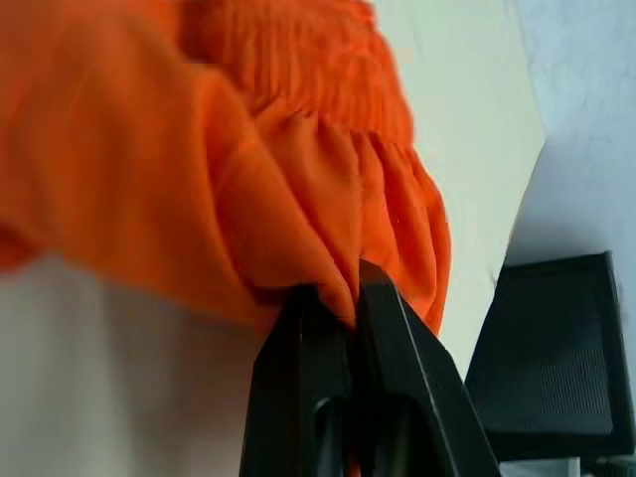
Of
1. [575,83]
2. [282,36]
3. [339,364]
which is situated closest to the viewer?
[339,364]

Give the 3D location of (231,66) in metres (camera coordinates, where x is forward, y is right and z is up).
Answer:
(0.096, -0.020, 0.042)

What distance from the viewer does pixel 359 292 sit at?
0.07m

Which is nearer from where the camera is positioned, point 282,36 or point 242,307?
point 242,307

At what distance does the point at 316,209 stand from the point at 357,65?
72mm

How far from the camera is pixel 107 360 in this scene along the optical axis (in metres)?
0.10

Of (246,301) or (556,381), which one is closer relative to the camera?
(246,301)

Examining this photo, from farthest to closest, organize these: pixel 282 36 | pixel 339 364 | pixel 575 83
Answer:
pixel 575 83 → pixel 282 36 → pixel 339 364

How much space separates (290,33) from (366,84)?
3.0 cm

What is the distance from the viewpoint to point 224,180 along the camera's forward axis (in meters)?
0.07

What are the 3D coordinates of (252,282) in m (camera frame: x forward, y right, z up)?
(0.070, -0.011, -0.008)

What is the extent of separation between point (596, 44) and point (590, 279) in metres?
0.44

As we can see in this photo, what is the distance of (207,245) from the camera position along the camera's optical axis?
0.07m

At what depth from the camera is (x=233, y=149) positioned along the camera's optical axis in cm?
7.3

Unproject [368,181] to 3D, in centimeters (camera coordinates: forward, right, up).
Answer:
(11.2, 1.6, 1.6)

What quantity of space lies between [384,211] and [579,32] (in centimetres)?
68.3

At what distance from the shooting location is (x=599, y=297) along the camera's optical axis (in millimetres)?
770

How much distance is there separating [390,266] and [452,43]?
0.36 meters

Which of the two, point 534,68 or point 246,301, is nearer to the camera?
point 246,301

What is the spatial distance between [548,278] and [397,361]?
2.842ft

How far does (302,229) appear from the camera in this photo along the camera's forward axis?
6.8cm

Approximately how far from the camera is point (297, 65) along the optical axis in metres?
0.11

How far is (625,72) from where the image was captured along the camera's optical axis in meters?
0.59
